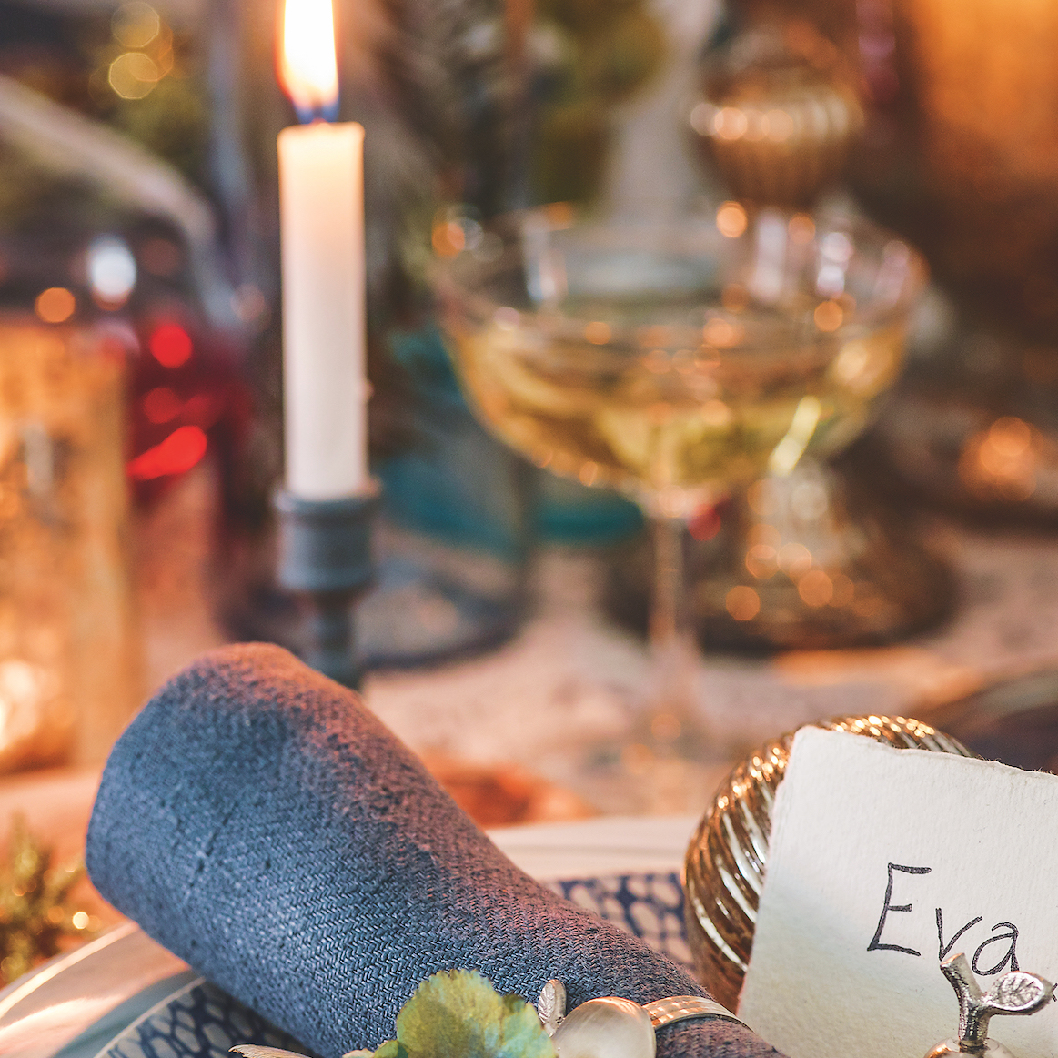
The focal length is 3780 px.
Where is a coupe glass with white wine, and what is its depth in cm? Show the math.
Pixel: (675, 382)
Endpoints: (612, 785), (704, 212)
Apparent size = sqrt((704 - 612)**2 + (785 - 212)**2) = 580 px
Physical size ~ 14.5 cm
Depth = focal length * physical size / apparent size = 3780 * 14.5 / 580 = 94.5 cm
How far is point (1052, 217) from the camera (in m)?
1.06
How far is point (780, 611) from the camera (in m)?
1.06
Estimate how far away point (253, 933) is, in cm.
67.4
